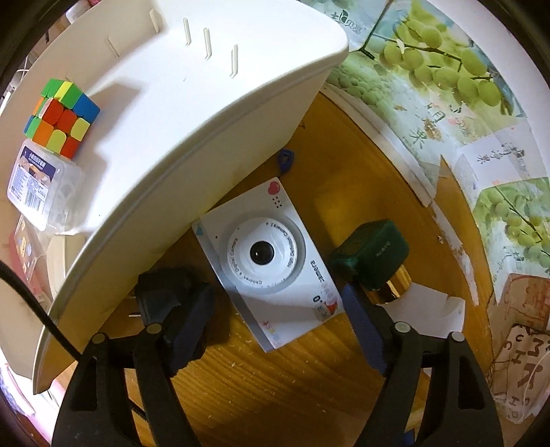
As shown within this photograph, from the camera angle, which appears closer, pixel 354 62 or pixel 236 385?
pixel 236 385

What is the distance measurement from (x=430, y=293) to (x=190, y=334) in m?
0.147

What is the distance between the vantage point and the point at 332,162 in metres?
0.140

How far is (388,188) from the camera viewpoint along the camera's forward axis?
0.472ft

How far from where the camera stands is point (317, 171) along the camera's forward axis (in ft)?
0.455

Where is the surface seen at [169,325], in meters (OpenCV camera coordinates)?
(-0.044, 0.039, 0.072)

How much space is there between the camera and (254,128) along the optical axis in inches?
2.69

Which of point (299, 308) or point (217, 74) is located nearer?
point (299, 308)

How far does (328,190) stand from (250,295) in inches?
3.34

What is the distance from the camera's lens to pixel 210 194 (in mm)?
101

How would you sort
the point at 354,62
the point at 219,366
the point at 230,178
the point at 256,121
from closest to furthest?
the point at 256,121 < the point at 230,178 < the point at 219,366 < the point at 354,62

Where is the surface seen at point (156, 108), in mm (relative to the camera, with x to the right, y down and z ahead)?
(-95, -97, 128)

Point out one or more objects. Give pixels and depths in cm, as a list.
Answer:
- white bin (193,113): 13.1 cm

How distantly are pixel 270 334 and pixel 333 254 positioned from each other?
63 millimetres

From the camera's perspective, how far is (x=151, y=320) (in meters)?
0.099

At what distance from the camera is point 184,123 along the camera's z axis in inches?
5.12

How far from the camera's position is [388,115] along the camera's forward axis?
0.481ft

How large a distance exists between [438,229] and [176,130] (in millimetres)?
231
